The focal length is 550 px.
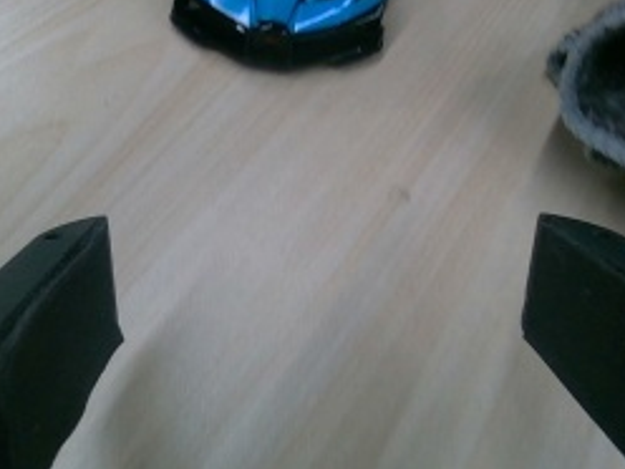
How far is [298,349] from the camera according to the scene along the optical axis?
0.13m

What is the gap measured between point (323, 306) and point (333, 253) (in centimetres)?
1.4

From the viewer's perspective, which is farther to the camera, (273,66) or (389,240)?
(273,66)

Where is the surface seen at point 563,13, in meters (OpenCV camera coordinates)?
(0.088, -0.078, 0.198)

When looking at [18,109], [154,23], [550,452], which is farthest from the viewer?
[154,23]

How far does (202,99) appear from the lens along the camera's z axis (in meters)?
0.16

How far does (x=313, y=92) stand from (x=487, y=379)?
92 mm

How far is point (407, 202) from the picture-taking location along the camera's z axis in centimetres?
15.0

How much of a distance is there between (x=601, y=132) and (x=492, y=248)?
0.04 meters

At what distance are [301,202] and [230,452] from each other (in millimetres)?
63

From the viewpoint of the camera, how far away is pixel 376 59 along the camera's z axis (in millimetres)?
174

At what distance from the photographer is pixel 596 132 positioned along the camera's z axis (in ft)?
0.44

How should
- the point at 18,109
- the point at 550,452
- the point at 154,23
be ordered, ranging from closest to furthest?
the point at 550,452 → the point at 18,109 → the point at 154,23

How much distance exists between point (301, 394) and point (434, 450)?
3.0 cm

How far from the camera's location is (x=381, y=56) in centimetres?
17.5

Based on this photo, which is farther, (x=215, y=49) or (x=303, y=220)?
(x=215, y=49)

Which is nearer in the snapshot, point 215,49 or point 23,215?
point 23,215

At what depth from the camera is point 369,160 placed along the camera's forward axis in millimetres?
155

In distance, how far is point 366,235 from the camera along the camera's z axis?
143 mm

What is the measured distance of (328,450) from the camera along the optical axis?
0.12 meters

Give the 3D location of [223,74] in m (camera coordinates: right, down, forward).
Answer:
(-0.027, -0.049, 0.163)

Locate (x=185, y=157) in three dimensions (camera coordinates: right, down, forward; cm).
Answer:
(-3.5, -2.1, 14.7)

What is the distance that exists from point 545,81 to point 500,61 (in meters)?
0.01
